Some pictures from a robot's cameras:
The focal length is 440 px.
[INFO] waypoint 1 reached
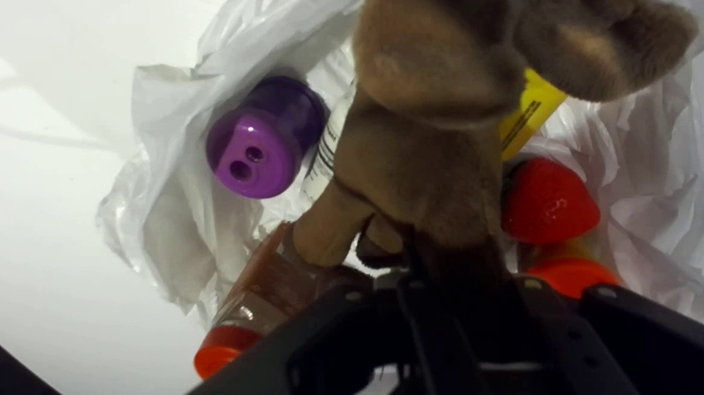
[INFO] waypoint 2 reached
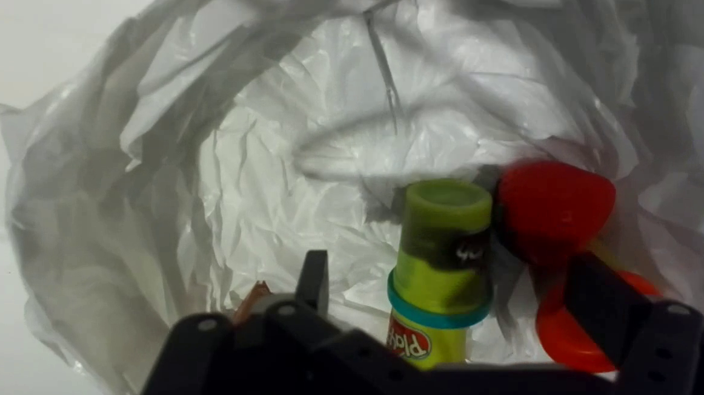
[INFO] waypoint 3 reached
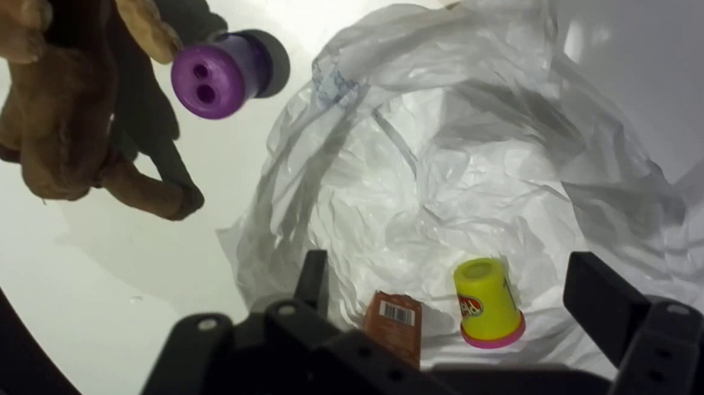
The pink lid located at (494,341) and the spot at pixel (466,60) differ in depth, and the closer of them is the spot at pixel (466,60).
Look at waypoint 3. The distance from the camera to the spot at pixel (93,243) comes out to 41.3 centimeters.
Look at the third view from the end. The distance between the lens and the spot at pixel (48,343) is 48.2 centimeters.
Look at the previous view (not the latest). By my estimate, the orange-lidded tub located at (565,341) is 18.3 centimeters from the camera.
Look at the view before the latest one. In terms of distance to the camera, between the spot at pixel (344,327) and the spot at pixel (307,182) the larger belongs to the spot at pixel (344,327).
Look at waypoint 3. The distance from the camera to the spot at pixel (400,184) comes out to 32.6 centimeters.
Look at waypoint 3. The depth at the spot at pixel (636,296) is 12.4 centimeters.
